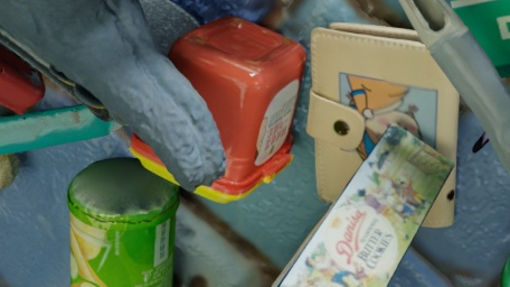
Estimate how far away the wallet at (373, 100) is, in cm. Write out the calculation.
Edge pixels: (422, 42), (422, 226)
True size ≈ 10.1 cm
Apparent size = 226 - 42 = 184 px
Focal length ≈ 1030 px
Distance = focal length * true size / apparent size = 1030 * 10.1 / 184 = 56.5 cm
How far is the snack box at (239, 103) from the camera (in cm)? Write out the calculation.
Edge pixels: (270, 29), (197, 194)
True size ≈ 10.0 cm
Apparent size = sqrt((270 - 197)^2 + (194 - 29)^2) = 180 px
Distance = focal length * true size / apparent size = 1030 * 10.0 / 180 = 57.2 cm
